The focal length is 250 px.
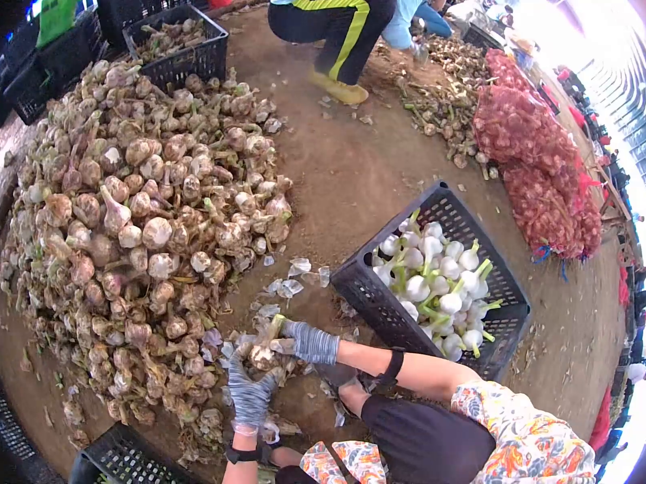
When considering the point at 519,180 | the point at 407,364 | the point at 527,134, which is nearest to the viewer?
the point at 407,364

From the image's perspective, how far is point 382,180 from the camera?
74.1 centimetres

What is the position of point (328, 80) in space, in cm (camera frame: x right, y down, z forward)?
(1.9, -59.4, 77.0)

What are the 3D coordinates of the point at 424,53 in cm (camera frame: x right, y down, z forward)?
(44.0, -82.7, 77.8)

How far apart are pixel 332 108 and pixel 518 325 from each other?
90.8cm

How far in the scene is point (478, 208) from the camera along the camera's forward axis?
2.753 feet

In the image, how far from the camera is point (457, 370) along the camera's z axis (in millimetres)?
317

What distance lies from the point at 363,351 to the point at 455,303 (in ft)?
0.892

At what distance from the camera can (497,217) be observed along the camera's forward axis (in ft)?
2.760

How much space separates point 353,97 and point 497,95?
60.7cm

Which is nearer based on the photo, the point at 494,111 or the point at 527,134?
the point at 527,134

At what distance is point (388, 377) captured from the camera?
0.372 metres

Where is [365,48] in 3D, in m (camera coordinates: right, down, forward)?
(0.133, -0.618, 0.601)

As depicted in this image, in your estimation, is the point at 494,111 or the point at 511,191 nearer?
the point at 494,111

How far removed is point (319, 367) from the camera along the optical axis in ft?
1.732

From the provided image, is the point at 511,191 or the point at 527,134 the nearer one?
the point at 527,134

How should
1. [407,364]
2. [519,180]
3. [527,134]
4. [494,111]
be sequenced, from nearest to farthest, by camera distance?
[407,364], [527,134], [494,111], [519,180]

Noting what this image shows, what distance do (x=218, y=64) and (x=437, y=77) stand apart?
113.9 centimetres

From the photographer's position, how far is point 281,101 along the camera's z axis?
2.632ft

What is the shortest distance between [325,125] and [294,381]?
76.4 cm

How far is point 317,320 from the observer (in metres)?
0.597

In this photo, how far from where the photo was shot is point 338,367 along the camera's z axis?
1.677 ft

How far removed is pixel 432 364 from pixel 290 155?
0.650 m
